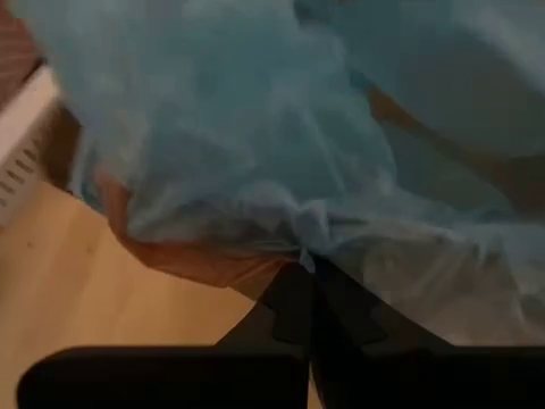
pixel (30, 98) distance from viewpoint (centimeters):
41.0
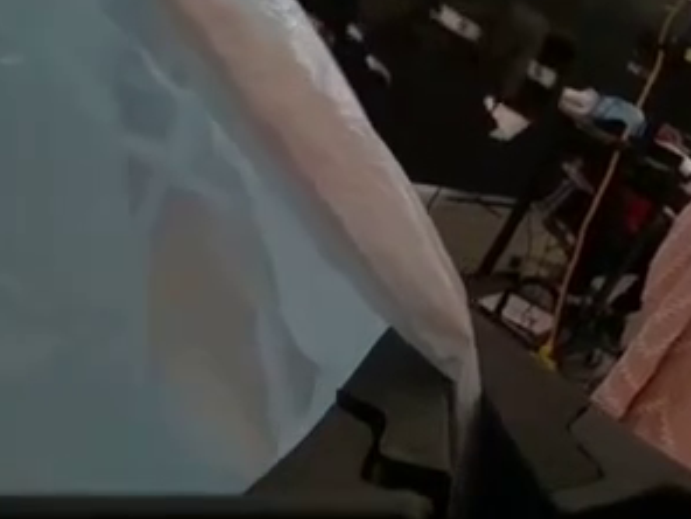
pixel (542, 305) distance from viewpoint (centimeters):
303.5
